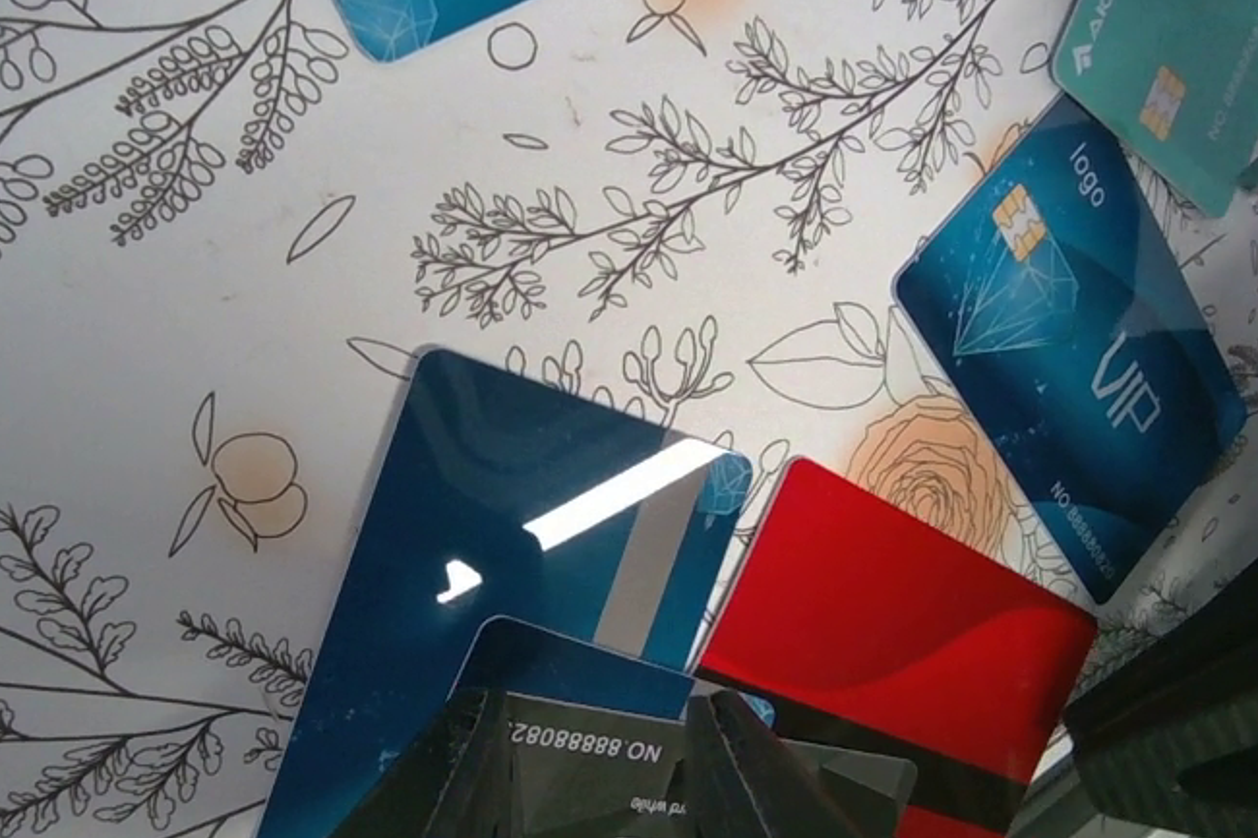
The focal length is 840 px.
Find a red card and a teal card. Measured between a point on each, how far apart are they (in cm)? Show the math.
Red card: at (904, 647), depth ≈ 14.6 cm
Teal card: at (1171, 60), depth ≈ 14.7 cm
Offset across the image ≈ 11.4 cm
Depth offset = 14.7 − 14.6 = 0.1 cm
Total distance = √(offset across the image² + depth offset²) = √(11.4² + 0.1²) = 11.4 cm
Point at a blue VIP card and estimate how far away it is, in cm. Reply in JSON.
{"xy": [1042, 289], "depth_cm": 14.5}
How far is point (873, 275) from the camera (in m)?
0.131
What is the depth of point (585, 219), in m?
0.112
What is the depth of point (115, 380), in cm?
9.3
